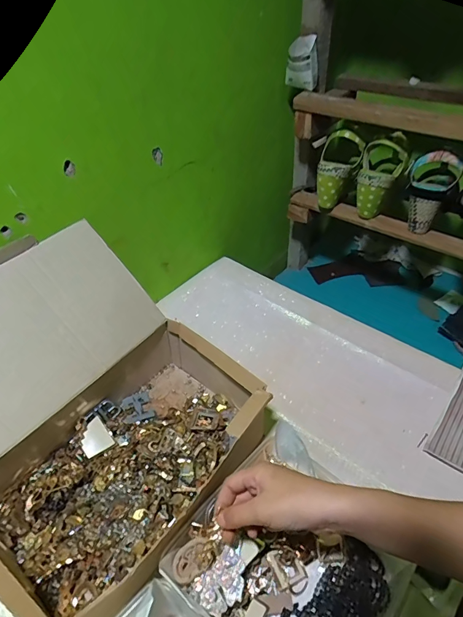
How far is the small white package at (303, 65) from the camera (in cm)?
73.3
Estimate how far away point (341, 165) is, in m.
0.732
